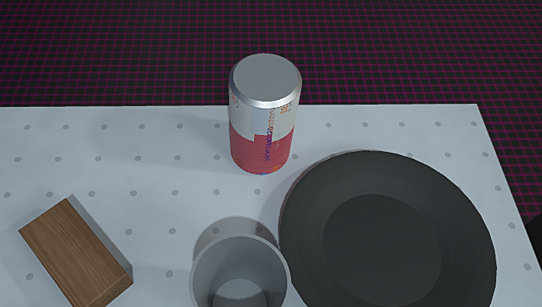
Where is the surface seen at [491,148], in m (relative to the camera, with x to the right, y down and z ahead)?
(0.252, -0.006, 0.524)

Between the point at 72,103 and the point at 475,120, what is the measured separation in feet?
4.28

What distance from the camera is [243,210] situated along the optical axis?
0.46 m

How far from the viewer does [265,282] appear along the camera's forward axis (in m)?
0.40

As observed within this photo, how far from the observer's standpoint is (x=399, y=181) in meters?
0.48

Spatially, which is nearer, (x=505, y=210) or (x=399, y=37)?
(x=505, y=210)

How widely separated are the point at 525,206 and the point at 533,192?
63 mm

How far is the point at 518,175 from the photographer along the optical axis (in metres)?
1.43

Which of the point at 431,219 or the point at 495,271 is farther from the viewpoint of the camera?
the point at 431,219

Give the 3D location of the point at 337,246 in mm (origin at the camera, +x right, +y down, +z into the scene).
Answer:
(65, 91, 442)

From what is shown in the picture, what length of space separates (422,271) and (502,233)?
0.10 meters

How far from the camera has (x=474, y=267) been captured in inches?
16.86

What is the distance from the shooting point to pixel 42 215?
0.41m

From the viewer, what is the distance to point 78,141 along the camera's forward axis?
493 mm

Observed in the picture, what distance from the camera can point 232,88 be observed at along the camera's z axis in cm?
39.3

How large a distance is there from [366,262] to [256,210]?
119 millimetres

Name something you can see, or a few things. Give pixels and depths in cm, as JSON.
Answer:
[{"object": "can", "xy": [262, 112], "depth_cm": 38.9}, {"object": "cup", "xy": [239, 284], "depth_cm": 41.5}, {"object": "plate", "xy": [388, 250], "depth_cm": 44.4}, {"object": "block", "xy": [76, 259], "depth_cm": 39.1}]

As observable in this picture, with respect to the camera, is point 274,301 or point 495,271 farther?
point 495,271
